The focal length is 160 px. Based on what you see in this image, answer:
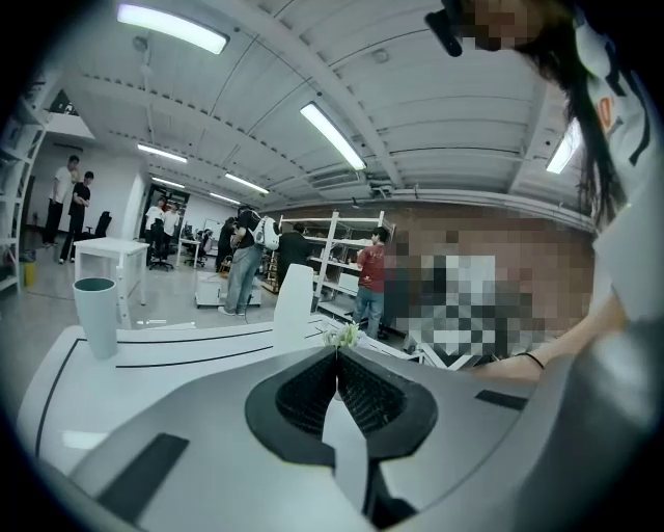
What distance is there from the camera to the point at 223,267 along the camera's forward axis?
2.178 meters

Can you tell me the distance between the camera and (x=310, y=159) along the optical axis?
270.3 centimetres

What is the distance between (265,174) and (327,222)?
2.201 m

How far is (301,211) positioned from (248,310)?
339.8 centimetres

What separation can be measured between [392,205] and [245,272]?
9.432 ft

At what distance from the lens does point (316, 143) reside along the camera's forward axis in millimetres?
2208

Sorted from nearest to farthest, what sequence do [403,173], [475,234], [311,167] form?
[475,234] → [403,173] → [311,167]

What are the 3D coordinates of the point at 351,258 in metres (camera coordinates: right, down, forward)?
(0.350, -0.200, 3.270)

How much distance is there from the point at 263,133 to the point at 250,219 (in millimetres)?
1699

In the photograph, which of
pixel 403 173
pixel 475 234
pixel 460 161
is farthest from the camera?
pixel 403 173

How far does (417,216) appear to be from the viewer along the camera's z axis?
8.625 feet

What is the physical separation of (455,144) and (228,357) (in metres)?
2.776

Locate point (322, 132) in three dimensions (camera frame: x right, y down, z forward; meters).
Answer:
(-0.145, -1.585, 1.501)

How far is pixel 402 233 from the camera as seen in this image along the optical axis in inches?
108.75

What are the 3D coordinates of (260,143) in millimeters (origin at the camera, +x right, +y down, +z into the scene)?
(-1333, -2246, 2257)

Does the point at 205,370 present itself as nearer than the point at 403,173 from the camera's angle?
Yes

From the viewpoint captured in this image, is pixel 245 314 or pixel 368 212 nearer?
pixel 245 314

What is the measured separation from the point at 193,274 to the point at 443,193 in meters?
5.161

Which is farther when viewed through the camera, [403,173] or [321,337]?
[403,173]

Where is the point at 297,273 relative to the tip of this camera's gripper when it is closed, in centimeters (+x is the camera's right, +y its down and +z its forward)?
(-7.8, -4.2, 18.1)

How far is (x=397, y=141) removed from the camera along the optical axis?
1.760 metres

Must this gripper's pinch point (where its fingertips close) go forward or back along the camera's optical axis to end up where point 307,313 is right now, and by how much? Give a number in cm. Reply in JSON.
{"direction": "forward", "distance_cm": 19.5}

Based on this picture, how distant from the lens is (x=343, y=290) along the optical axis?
8.633ft

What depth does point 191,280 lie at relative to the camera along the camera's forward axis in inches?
99.16

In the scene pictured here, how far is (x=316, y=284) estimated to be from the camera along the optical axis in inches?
129.78

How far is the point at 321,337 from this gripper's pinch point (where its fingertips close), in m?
0.396

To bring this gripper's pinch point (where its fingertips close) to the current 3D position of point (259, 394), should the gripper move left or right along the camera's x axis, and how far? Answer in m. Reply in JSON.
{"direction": "left", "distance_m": 0.047}
